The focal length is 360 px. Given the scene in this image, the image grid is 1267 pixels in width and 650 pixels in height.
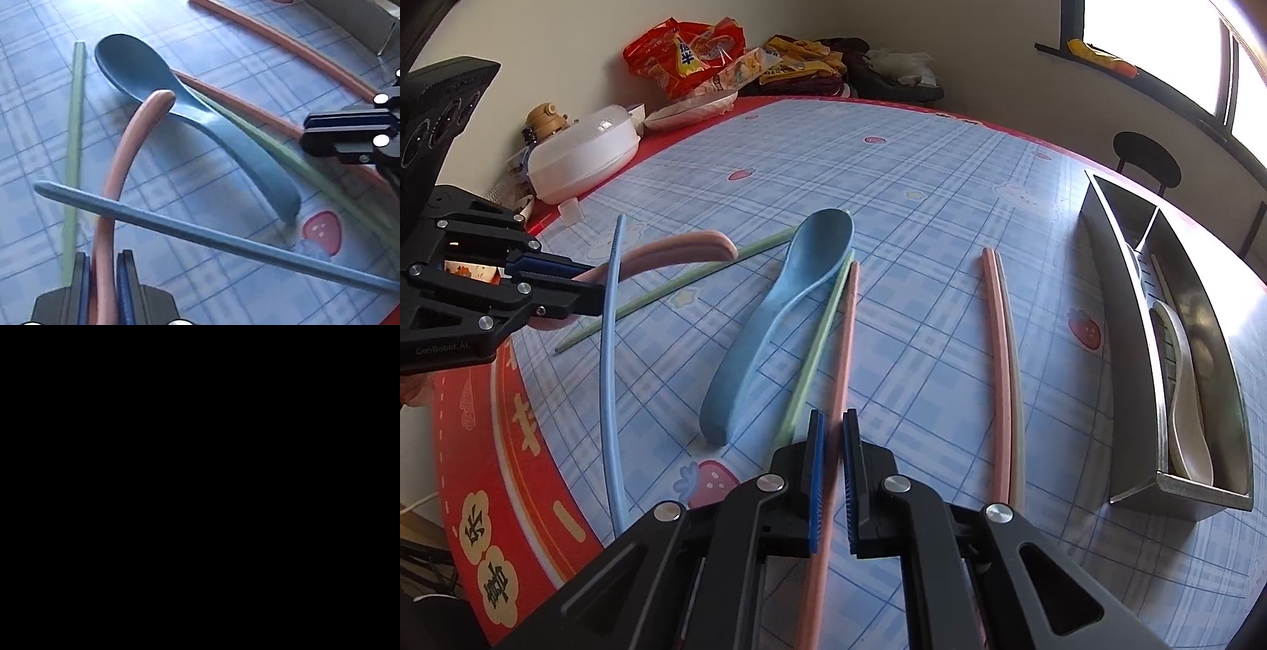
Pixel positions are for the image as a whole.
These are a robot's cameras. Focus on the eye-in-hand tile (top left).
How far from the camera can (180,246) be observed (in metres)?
0.167

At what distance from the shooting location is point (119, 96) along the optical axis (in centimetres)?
20.9

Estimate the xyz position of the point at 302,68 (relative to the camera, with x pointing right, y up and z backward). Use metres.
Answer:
(0.076, 0.065, -0.240)

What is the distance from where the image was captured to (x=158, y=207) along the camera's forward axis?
0.578 feet

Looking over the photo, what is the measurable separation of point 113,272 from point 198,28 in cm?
19.5

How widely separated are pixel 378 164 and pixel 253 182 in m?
0.068

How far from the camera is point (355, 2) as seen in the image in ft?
0.802

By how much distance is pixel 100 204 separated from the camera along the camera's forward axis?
119 millimetres

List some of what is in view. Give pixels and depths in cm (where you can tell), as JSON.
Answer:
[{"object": "blue chopstick", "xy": [216, 239]}, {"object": "pink spoon", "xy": [130, 147], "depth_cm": 13.4}, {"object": "blue spoon", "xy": [193, 107], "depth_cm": 19.2}]

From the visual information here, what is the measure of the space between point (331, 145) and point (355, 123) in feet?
0.063

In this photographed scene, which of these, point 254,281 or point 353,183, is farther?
point 353,183

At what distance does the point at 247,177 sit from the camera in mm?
191

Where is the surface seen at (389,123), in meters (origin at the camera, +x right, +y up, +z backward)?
(0.105, 0.021, -0.173)

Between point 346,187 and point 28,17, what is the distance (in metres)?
0.259

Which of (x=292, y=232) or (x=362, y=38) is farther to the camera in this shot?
(x=362, y=38)

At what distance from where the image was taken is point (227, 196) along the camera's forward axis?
184 mm

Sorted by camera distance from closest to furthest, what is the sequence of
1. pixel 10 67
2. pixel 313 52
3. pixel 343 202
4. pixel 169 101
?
pixel 169 101, pixel 343 202, pixel 10 67, pixel 313 52

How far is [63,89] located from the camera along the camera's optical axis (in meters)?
0.208
